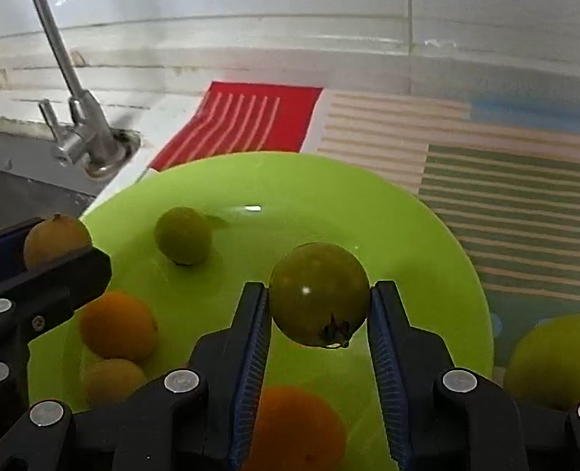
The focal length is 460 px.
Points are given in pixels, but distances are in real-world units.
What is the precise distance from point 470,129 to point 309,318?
19.9 centimetres

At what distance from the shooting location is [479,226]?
21.9cm

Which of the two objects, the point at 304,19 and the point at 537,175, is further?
the point at 304,19

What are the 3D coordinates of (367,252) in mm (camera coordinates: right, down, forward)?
(35, 8, 208)

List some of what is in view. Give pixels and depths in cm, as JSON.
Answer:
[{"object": "mat", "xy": [520, 174], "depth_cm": 23.2}, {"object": "small green fruit", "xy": [183, 235], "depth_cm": 21.4}, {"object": "green apple", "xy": [572, 363], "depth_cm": 12.2}, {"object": "green tomato", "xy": [320, 301], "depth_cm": 11.0}, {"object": "small brown round fruit", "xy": [55, 238], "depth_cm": 14.9}, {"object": "lime green plate", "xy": [409, 233], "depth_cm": 20.2}]

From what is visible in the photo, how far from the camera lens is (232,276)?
0.720ft

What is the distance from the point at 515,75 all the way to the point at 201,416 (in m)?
0.264

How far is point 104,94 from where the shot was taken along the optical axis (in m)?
0.383

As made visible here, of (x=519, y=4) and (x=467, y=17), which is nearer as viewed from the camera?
(x=519, y=4)

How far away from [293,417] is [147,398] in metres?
0.071

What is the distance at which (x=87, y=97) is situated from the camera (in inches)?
11.75

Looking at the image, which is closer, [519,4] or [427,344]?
[427,344]

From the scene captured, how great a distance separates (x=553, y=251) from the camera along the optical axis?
20.0 centimetres

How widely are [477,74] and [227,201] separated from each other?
0.566 feet

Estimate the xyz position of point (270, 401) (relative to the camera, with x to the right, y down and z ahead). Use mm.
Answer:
(-7, 53, 139)

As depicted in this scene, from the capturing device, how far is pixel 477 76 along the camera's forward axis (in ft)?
0.846

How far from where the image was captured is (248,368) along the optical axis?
8.8cm

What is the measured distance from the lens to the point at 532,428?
0.219 ft
